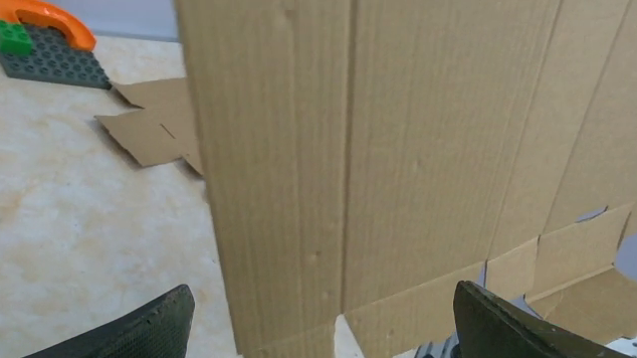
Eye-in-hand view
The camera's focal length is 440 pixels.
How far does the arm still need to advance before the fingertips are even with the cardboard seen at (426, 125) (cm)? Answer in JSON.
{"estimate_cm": 5.5}
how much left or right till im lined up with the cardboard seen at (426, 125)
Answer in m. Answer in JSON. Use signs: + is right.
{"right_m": 0.038}
